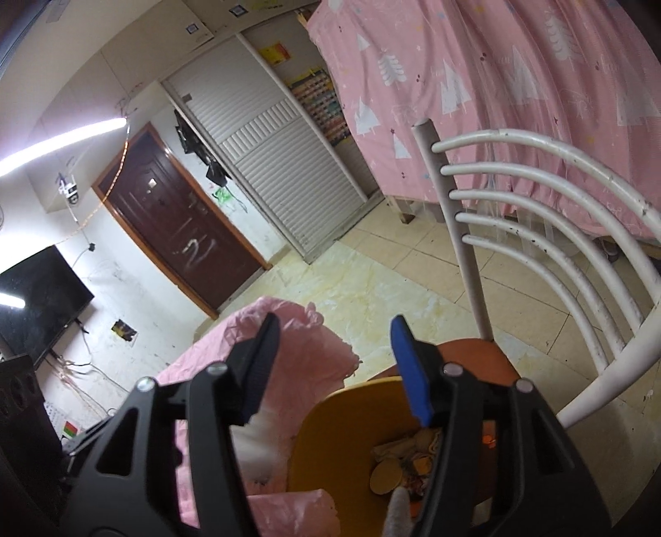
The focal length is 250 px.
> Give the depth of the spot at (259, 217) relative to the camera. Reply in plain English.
The z-distance from the camera to the spot at (259, 217) is 249 cm.
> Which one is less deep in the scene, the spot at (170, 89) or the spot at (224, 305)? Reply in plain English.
For the spot at (170, 89) versus the spot at (224, 305), closer to the camera is the spot at (170, 89).
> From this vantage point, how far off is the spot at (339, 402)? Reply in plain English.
Along the camera's viewing axis, the spot at (339, 402) is 32 cm out.
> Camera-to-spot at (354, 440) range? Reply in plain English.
In this image, the depth of the spot at (354, 440) is roughly 34 cm.
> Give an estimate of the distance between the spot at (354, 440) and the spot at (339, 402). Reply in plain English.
In the real scene, the spot at (354, 440) and the spot at (339, 402) are separated by 11 cm, point to point.
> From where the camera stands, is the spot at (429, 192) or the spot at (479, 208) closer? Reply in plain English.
Of the spot at (429, 192) and the spot at (479, 208), the camera is closer to the spot at (479, 208).
